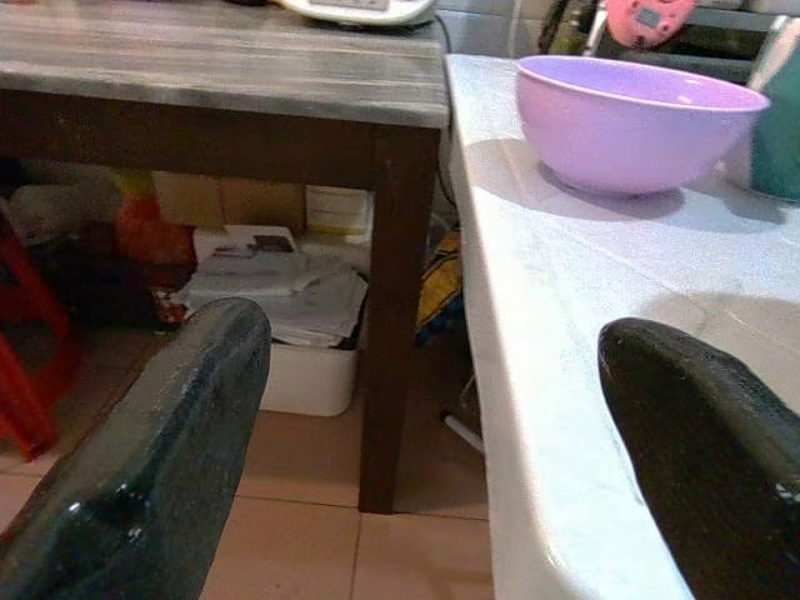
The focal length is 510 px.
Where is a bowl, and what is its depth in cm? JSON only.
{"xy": [618, 128], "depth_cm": 26.7}
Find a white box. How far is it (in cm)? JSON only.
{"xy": [313, 380], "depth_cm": 96.0}
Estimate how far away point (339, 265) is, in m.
1.01
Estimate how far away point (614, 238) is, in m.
0.27
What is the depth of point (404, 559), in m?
0.82
